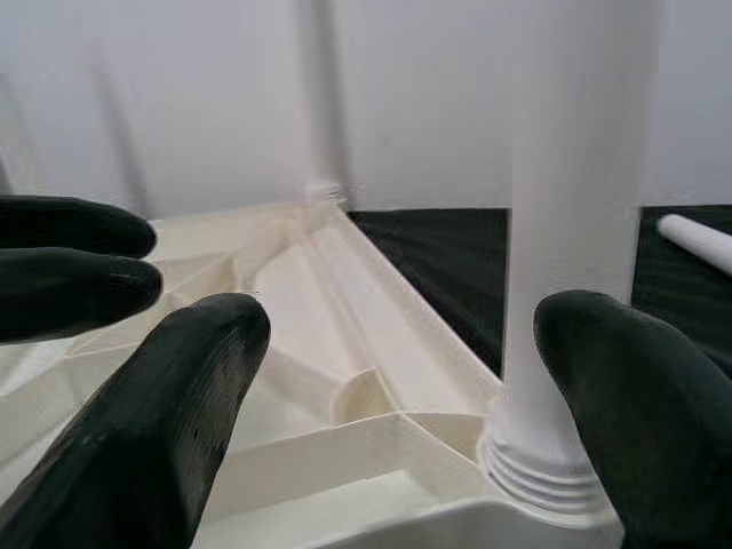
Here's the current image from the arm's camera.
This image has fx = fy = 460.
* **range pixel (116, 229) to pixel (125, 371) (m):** 0.132
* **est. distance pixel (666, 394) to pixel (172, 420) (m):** 0.068
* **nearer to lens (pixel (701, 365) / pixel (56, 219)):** pixel (701, 365)
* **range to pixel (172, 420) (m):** 0.060
